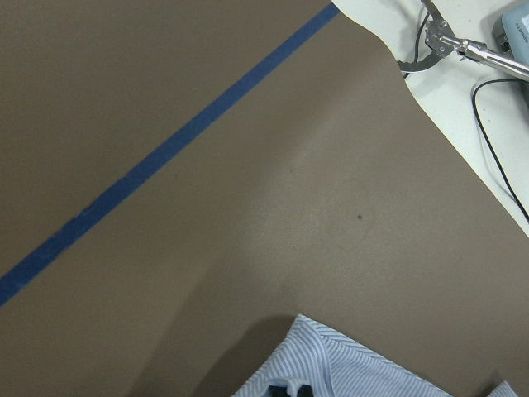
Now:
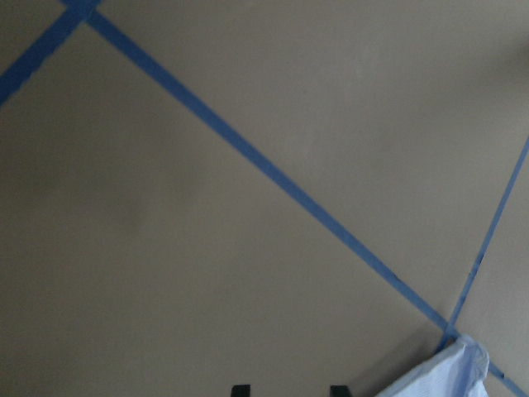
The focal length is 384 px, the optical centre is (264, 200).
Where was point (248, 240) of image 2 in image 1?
out of view
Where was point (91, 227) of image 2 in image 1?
out of view
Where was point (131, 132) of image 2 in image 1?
out of view
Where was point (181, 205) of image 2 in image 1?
out of view
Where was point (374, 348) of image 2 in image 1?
out of view
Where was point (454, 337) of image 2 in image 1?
out of view
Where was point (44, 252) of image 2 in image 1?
out of view
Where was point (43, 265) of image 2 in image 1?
out of view
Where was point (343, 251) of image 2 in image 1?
out of view
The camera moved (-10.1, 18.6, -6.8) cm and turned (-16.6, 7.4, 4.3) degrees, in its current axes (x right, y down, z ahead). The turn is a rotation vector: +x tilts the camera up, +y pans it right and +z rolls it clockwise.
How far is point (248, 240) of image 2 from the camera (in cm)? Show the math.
Same point in image 1: out of view, so can't triangulate
Depth by eye ≈ 25.9 cm
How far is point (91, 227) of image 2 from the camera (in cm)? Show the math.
Same point in image 1: out of view, so can't triangulate
Depth by eye ≈ 21.0 cm
